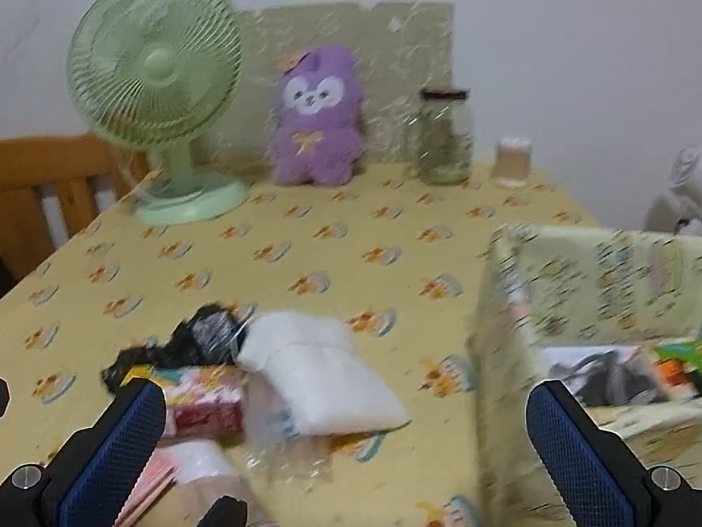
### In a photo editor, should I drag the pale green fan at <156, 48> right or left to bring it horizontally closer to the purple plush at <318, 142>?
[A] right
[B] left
[A] right

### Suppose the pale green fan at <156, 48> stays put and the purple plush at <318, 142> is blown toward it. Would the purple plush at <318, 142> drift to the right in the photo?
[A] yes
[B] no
[B] no

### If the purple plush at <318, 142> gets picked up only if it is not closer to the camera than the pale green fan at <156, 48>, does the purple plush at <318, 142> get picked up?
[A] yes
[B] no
[A] yes

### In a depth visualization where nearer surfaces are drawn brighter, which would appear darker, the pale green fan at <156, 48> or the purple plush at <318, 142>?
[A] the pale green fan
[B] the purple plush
[B] the purple plush

